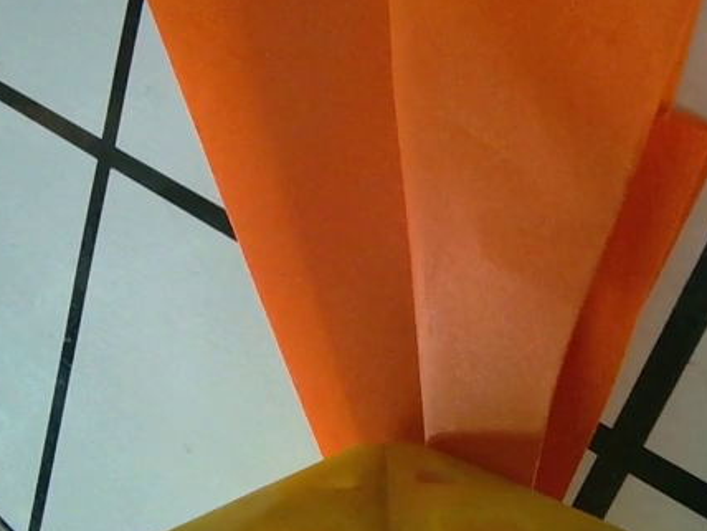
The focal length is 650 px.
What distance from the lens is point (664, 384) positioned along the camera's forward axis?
0.075 m

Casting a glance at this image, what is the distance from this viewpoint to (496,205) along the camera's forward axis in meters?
0.078

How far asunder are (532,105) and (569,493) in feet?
0.161

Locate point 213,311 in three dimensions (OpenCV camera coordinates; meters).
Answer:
(-0.024, 0.008, 0.113)

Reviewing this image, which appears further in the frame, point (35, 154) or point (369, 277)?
point (35, 154)

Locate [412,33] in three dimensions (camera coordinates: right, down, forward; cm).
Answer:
(0.7, -2.9, 8.1)

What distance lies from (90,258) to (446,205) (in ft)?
0.261

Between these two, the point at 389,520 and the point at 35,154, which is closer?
the point at 389,520

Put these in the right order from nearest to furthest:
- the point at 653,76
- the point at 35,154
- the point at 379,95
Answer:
the point at 653,76, the point at 379,95, the point at 35,154

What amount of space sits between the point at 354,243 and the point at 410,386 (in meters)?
0.022

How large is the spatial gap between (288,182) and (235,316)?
0.026 meters

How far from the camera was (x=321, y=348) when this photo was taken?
101 millimetres

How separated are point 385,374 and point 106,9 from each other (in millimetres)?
82

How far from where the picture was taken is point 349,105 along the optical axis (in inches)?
3.62

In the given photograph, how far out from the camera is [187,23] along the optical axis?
0.106 meters

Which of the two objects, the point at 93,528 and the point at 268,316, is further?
the point at 93,528

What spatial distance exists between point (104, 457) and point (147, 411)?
0.019 meters

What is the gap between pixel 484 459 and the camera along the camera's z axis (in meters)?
0.085

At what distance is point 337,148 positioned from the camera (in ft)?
0.309

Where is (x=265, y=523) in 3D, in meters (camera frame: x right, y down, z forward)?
(-0.010, 0.028, 0.072)

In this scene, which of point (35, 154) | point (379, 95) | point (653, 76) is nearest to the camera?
point (653, 76)

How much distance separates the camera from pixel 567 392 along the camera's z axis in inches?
3.13

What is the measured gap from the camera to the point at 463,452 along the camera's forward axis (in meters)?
0.087
